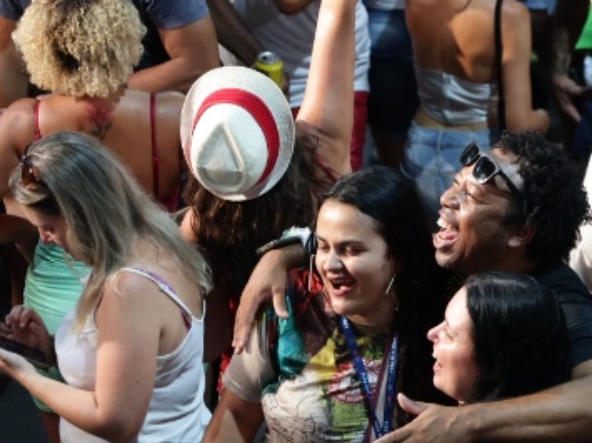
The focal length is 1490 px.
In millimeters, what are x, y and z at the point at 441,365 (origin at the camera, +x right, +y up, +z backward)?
(292, -291, -2998)

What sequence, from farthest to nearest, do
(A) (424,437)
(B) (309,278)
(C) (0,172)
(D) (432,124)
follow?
1. (D) (432,124)
2. (C) (0,172)
3. (B) (309,278)
4. (A) (424,437)

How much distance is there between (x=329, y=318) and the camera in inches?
134

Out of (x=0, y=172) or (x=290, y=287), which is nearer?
(x=290, y=287)

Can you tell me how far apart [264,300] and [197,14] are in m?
1.49

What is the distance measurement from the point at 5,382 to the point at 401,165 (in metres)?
1.72

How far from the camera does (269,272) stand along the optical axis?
3528 millimetres

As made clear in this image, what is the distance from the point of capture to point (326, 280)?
332 cm

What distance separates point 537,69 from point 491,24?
117cm

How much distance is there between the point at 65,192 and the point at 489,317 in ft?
3.65

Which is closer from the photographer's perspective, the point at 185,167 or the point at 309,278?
the point at 309,278

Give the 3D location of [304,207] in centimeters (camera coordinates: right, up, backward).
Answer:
(2, 4, -387)

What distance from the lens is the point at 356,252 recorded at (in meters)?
3.27

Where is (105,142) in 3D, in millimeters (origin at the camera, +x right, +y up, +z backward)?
(-524, 219, -4182)

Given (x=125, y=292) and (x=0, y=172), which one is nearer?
(x=125, y=292)

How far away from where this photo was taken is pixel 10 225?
4.54 metres

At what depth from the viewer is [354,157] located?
541 cm

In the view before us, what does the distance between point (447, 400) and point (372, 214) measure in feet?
1.47

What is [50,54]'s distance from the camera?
13.5ft

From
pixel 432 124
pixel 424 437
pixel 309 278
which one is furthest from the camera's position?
pixel 432 124

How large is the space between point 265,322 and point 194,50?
147 centimetres

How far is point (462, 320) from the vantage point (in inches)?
115

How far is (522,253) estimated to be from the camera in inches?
134
